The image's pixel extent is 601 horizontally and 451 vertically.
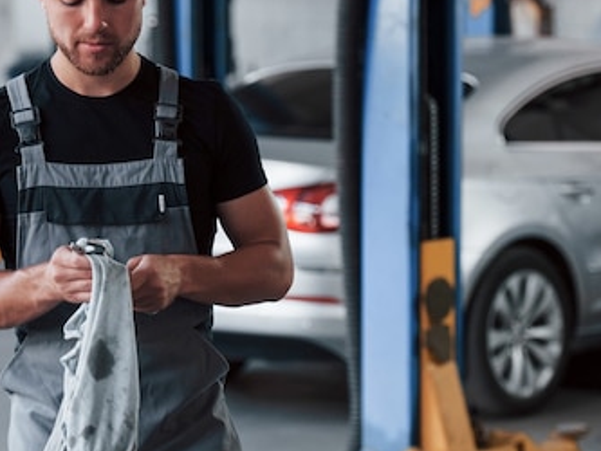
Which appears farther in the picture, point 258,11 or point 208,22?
point 258,11

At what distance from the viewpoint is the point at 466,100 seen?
6511 mm

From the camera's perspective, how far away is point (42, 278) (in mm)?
2254

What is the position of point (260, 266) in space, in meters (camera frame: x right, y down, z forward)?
(-0.06, 0.06, 2.45)

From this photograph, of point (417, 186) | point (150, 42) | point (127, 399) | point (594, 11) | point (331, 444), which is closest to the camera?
point (127, 399)

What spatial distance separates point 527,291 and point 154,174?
4.19m

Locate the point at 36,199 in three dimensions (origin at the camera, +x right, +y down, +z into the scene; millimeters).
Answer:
(-389, -39, 2373)

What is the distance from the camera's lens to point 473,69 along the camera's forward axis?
6.73 metres

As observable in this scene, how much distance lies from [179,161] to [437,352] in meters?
2.82

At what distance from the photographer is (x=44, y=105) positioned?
7.83ft

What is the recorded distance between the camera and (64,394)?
2.34 metres

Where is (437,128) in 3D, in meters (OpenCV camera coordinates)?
(0.44, -0.31, 5.11)

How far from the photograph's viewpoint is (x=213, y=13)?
23.7 feet

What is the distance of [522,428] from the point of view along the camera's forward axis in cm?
636

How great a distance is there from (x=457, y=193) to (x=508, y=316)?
4.23 ft

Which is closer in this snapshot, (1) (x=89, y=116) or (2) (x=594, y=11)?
(1) (x=89, y=116)

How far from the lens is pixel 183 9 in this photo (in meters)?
7.13

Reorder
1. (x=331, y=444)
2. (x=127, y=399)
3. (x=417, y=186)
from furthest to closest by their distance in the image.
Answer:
1. (x=331, y=444)
2. (x=417, y=186)
3. (x=127, y=399)

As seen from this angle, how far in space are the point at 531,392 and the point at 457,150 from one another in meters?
1.67

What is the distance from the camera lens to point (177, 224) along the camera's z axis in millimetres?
2397

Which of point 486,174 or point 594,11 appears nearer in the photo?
point 486,174

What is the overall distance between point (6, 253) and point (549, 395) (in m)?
4.44

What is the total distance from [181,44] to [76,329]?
4898mm
